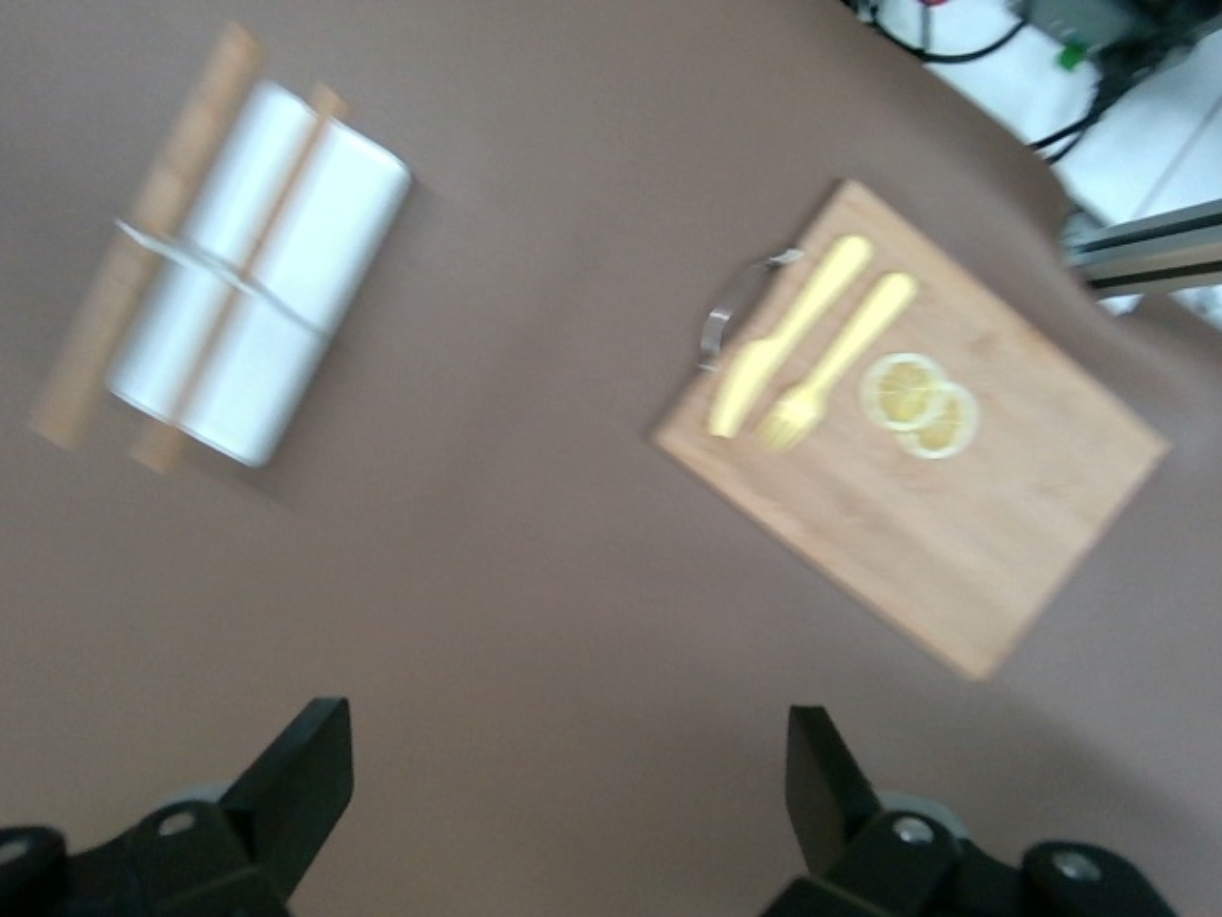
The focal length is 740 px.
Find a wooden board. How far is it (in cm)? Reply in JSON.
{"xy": [957, 545], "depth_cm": 57.5}
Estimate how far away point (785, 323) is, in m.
0.54
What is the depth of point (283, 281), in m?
0.51
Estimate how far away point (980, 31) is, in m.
0.53
